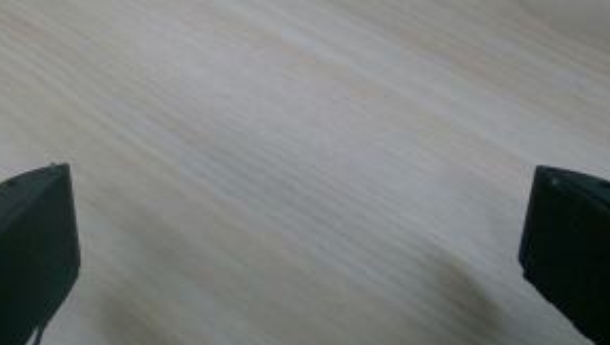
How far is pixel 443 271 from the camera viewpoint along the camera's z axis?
0.113 m

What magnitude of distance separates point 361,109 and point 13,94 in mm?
100

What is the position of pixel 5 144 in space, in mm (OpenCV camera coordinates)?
(-82, -7, 116)

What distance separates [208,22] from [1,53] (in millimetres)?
64

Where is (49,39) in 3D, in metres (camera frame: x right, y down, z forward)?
(-0.079, -0.041, 0.132)

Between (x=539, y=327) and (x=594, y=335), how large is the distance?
31mm

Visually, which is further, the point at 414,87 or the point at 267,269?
the point at 414,87

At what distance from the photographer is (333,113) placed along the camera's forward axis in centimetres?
12.9

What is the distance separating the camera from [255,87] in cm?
13.0

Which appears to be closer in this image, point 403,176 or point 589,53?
point 403,176

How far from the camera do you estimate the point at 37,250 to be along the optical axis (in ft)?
0.225

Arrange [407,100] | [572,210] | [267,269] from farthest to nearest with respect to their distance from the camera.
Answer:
[407,100] → [267,269] → [572,210]

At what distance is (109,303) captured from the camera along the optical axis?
0.102 metres

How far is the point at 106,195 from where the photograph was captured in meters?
0.113

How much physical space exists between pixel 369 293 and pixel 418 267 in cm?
1.3

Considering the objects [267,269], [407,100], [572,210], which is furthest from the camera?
[407,100]

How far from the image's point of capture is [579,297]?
83 millimetres

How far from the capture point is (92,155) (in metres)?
0.117

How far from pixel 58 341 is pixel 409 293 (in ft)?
0.262

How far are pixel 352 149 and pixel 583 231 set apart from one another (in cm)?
5.7

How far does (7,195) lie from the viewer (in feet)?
0.221

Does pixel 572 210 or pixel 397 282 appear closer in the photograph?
pixel 572 210

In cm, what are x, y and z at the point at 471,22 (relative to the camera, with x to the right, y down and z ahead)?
(5.1, -4.7, 14.7)
